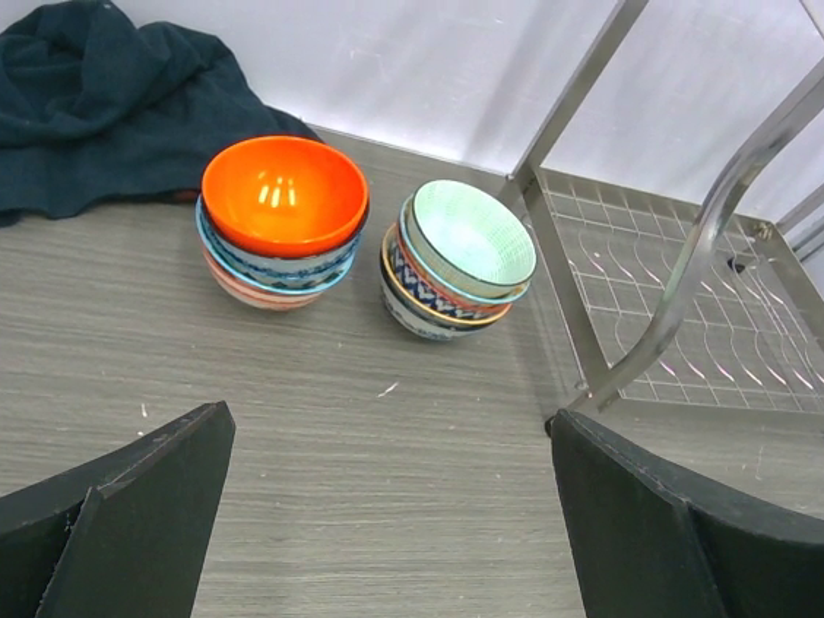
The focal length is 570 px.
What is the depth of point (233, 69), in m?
0.57
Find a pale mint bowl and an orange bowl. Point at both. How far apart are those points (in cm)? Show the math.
Pale mint bowl: pixel (468, 237), depth: about 50.8 cm
Orange bowl: pixel (284, 196), depth: about 42.1 cm
Gap across the image: about 14.7 cm
Depth gap = 50.8 - 42.1 = 8.7 cm
Straight-line distance = sqrt(gap across the image^2 + depth gap^2) = sqrt(14.7^2 + 8.7^2) = 17.1 cm
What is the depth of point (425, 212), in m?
0.47
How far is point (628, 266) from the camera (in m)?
0.69
